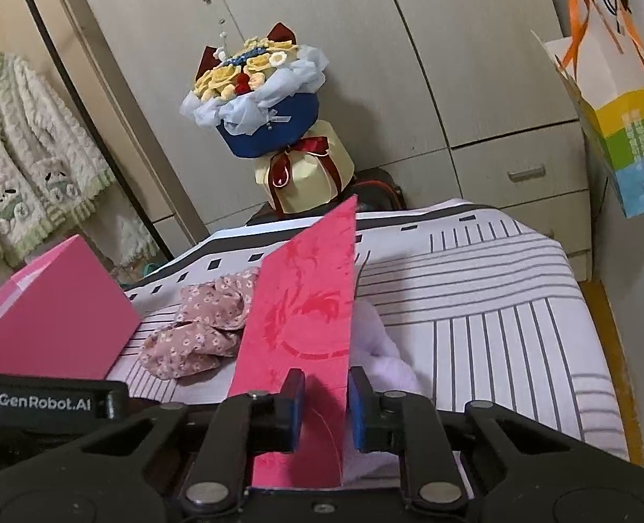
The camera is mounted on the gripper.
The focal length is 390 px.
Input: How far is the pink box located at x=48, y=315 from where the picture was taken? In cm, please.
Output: 27.2 cm.
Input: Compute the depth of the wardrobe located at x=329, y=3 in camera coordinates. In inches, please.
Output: About 29.1 in from the camera.
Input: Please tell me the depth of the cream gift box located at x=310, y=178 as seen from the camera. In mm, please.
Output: 755 mm from the camera.
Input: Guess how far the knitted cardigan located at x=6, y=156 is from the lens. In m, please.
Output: The knitted cardigan located at x=6, y=156 sits about 0.839 m away.
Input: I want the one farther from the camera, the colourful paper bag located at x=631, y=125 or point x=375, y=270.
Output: The colourful paper bag located at x=631, y=125 is the more distant one.
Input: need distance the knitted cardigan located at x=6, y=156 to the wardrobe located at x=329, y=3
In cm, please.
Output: My estimate is 96.3 cm.
